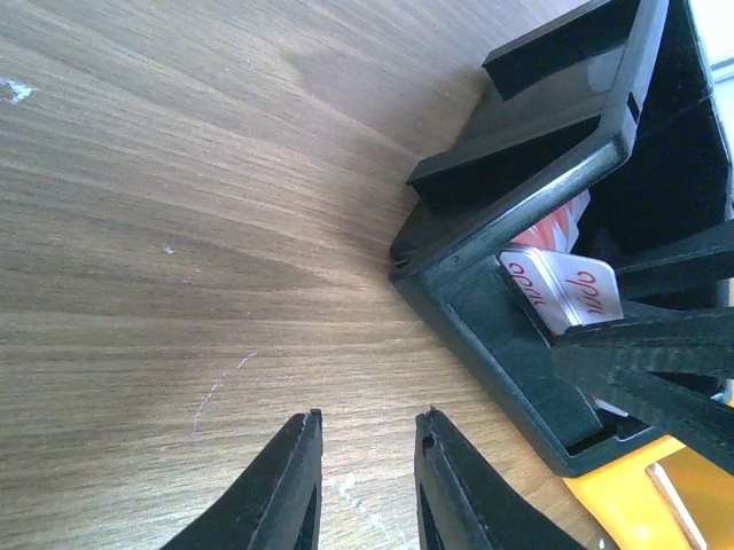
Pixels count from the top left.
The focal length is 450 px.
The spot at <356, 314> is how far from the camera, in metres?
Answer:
0.15 m.
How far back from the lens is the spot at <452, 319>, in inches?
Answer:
5 in.
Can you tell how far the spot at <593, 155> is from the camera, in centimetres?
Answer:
11 cm.
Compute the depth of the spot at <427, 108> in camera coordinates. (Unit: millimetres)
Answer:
187 mm.
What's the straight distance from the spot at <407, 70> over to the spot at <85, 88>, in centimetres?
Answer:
12 cm.
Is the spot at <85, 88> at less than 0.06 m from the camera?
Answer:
No.
